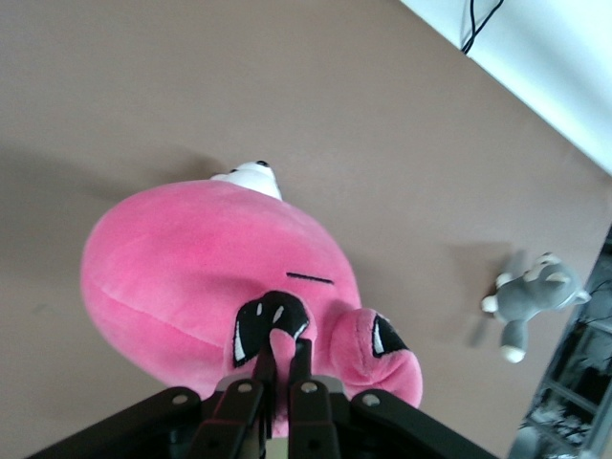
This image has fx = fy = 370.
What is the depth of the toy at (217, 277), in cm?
20.3
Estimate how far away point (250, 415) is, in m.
0.103
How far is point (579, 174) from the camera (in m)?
0.995
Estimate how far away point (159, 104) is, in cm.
53.1
